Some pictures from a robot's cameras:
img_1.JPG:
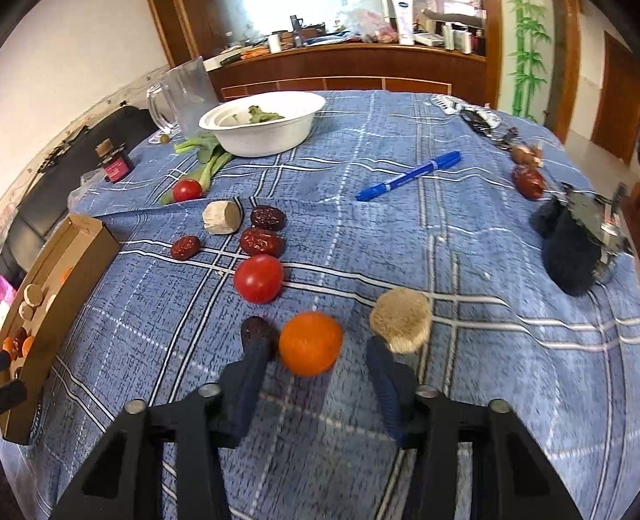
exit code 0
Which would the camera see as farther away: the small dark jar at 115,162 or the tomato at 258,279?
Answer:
the small dark jar
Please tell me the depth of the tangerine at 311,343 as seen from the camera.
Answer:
approximately 11.2 cm
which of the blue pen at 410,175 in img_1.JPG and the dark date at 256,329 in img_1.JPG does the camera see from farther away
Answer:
the blue pen
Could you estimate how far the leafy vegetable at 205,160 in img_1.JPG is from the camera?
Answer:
approximately 31.1 cm
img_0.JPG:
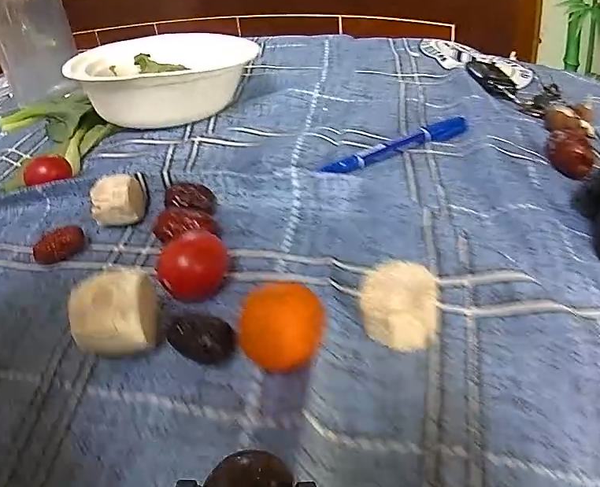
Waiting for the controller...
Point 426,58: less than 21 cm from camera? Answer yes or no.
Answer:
no
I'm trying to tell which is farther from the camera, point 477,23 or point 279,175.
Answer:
point 477,23
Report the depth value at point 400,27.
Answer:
approximately 81.4 cm
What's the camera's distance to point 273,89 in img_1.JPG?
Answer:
approximately 81.7 cm
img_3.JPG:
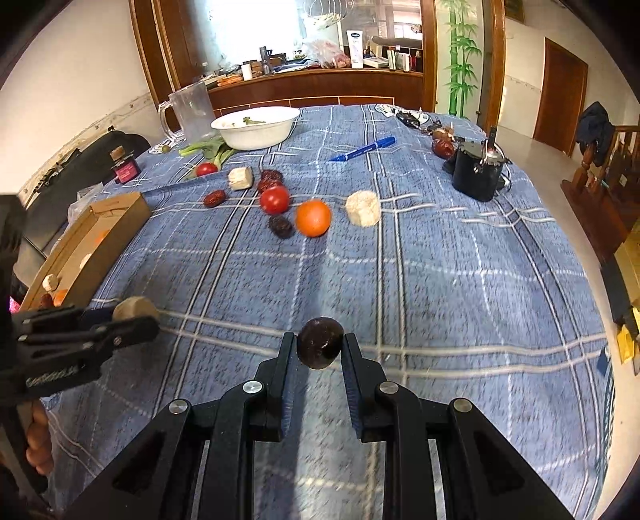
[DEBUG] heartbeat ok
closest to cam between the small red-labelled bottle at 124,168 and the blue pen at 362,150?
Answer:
the blue pen
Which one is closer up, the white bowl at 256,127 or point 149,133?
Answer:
the white bowl at 256,127
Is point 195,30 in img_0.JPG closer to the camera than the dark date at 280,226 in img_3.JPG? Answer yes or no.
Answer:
no
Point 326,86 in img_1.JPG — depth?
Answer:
approximately 72.1 cm
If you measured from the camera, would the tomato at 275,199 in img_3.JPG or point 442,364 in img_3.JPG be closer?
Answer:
point 442,364 in img_3.JPG
